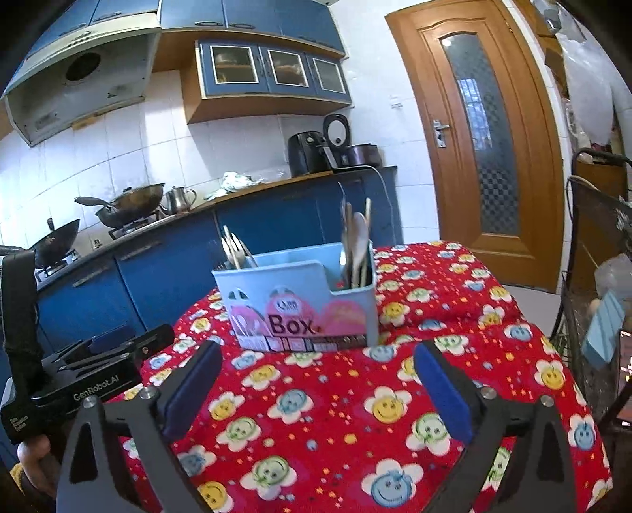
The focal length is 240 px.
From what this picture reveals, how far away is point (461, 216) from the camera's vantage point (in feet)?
4.176

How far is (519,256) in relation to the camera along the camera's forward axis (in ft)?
3.500

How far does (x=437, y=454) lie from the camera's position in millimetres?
117

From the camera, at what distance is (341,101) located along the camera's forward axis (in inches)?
53.47

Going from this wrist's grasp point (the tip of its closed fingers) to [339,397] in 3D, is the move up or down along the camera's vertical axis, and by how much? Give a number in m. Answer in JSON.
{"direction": "down", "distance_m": 0.073}

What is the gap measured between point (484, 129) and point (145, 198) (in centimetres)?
168.6

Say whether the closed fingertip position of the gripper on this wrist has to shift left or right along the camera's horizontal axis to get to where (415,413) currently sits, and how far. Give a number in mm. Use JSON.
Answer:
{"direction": "right", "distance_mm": 78}

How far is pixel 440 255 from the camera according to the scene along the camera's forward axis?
17.34 inches

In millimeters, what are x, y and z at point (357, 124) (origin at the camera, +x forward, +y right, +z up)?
(1511, 294, 1090)

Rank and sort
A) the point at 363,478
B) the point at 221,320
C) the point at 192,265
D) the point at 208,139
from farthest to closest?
the point at 208,139 → the point at 192,265 → the point at 221,320 → the point at 363,478

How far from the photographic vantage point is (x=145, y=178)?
93.7 centimetres

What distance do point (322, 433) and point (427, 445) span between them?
0.083 m

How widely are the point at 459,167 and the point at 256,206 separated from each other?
1.167m

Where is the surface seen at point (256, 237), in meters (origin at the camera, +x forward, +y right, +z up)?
(0.893, -0.229, 0.139)

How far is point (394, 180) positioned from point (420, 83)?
722mm

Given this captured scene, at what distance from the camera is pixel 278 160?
1.458m

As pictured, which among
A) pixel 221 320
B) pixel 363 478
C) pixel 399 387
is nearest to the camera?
pixel 363 478

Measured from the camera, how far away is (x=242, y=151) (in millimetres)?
1281

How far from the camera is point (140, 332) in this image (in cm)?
62.5

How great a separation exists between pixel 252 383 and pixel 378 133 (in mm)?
1699

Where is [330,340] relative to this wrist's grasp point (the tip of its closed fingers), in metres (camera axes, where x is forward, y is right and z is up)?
(0.136, 0.014, -0.038)

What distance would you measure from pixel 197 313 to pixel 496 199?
151.9 centimetres

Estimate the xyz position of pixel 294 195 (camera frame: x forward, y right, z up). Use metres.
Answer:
(0.981, -0.096, 0.331)

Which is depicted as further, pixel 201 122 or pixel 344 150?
pixel 344 150

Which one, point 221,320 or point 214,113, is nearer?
point 221,320

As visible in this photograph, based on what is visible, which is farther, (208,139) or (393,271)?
(208,139)

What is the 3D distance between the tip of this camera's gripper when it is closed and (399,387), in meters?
0.113
